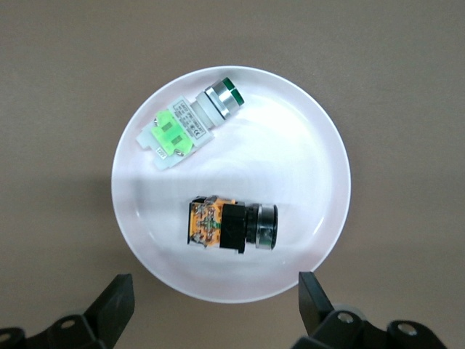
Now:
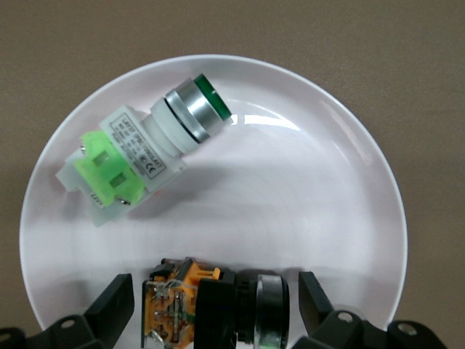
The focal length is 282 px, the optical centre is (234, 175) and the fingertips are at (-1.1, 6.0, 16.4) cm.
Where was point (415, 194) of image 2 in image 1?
[358, 157]
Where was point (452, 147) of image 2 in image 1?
[383, 125]
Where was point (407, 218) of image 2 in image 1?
[351, 173]
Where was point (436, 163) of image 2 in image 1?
[372, 136]
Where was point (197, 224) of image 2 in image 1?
[220, 172]
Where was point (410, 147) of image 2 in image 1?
[356, 126]
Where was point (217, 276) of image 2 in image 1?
[234, 202]
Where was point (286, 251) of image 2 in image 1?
[276, 191]
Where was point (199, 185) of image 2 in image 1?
[222, 148]
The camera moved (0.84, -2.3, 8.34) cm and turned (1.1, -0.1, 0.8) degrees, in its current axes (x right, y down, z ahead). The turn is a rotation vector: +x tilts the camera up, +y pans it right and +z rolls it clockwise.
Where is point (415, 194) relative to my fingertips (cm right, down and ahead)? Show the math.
In image 1: (358, 157)
Lens distortion: small
Without the rotation = (358, 157) rotated by (-1.1, 0.1, -0.8) degrees = (358, 161)
Shift in x = 358 - 415 = -57 px
Pixels from centre = 358 - 234 = 124 px
Depth = (focal length · move right - pixels from centre · move ahead) / shift = (282 · 0.84 - 124 · 8.34) / (-57) = (236.88 - 1034.16) / (-57) = -797.28 / (-57) = 14.0 cm
Right of the camera = (x - centre x) · depth / focal length = (415 - 234) · 14.0 / 282 = 9.0 cm
Down from the camera = (y - centre y) · depth / focal length = (194 - 175) · 14.0 / 282 = 0.9 cm
From the fingertips = (right, down, depth) - fingertips = (9.0, 0.9, 14.0) - (-1.1, 6.0, 16.4) = (10.1, -5.1, -2.4) cm
Would closing now pinch that exact spot? no
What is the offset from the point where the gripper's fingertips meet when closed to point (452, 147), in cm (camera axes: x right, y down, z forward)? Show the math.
In image 1: (383, 125)
Lens distortion: small
Without the rotation = (383, 125) rotated by (-1.1, 0.1, -0.8) degrees = (382, 128)
Shift in x = 382 - 452 = -70 px
Pixels from centre = 382 - 234 = 148 px
Depth = (focal length · move right - pixels from centre · move ahead) / shift = (282 · 0.84 - 148 · 8.34) / (-70) = (236.88 - 1234.32) / (-70) = -997.44 / (-70) = 14.2 cm
Right of the camera = (x - centre x) · depth / focal length = (452 - 234) · 14.2 / 282 = 11.0 cm
Down from the camera = (y - centre y) · depth / focal length = (147 - 175) · 14.2 / 282 = -1.4 cm
From the fingertips = (right, down, depth) - fingertips = (11.0, -1.4, 14.2) - (-1.1, 6.0, 16.4) = (12.1, -7.4, -2.2) cm
Would closing now pinch that exact spot? no
